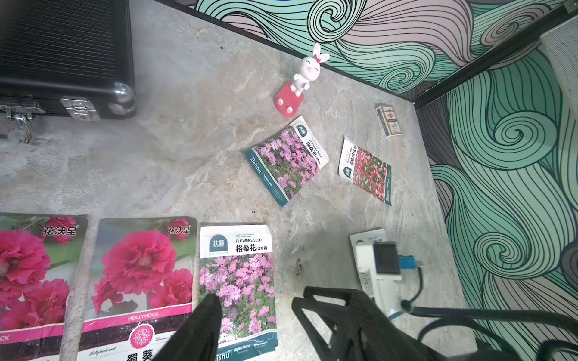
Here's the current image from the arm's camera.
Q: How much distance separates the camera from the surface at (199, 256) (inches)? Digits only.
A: 11.3
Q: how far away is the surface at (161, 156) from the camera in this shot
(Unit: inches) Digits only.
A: 11.9
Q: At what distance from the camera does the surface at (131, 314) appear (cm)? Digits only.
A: 24.1
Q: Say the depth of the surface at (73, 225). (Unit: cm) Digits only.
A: 23.9
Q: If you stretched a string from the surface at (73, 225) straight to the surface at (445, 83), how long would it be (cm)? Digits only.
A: 94.6
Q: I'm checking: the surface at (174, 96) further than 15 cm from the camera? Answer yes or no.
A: yes
